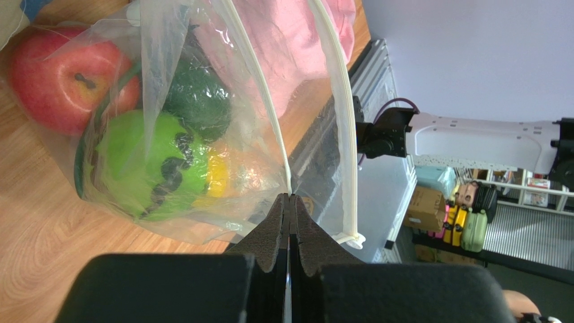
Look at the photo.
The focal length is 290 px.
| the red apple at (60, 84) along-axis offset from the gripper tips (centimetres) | 7.5 |
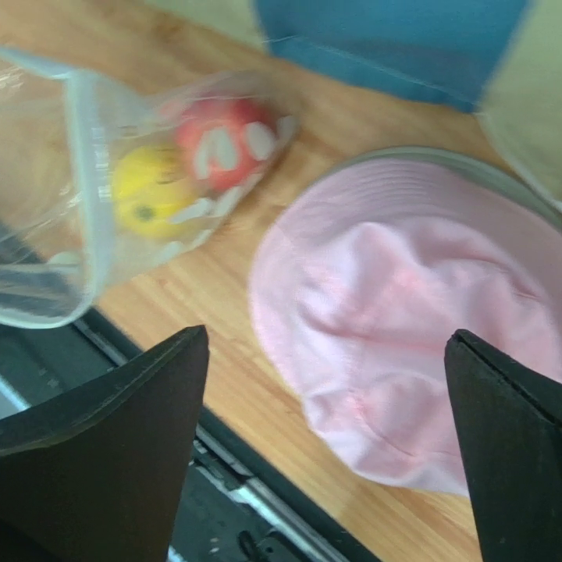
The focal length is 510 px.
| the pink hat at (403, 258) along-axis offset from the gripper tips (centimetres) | 10.3 |
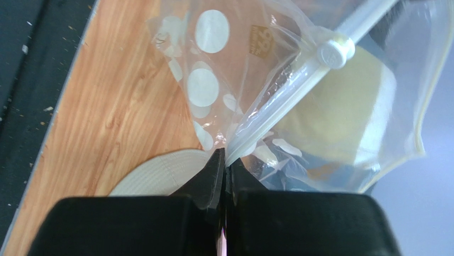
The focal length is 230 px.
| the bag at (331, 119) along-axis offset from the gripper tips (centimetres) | 18.3 |
